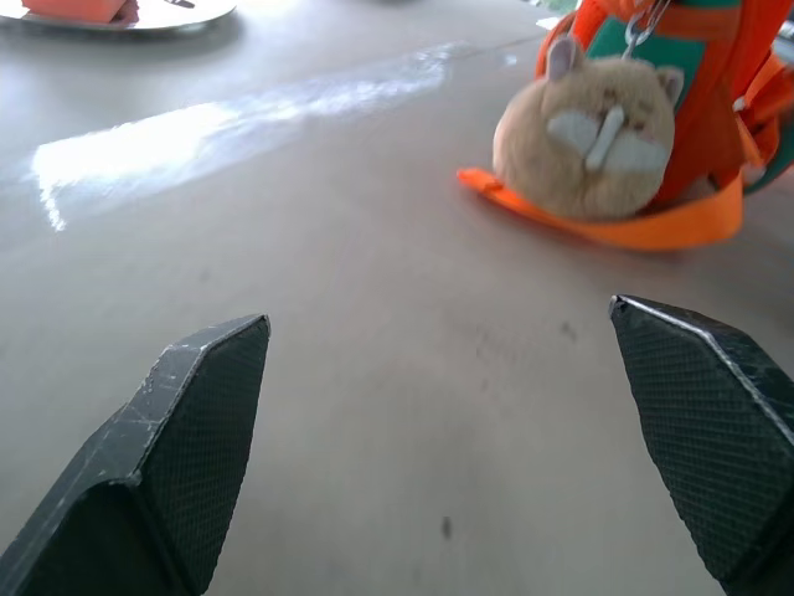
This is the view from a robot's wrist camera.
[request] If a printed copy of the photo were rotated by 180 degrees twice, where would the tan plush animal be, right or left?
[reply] right
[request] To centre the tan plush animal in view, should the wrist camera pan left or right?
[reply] right
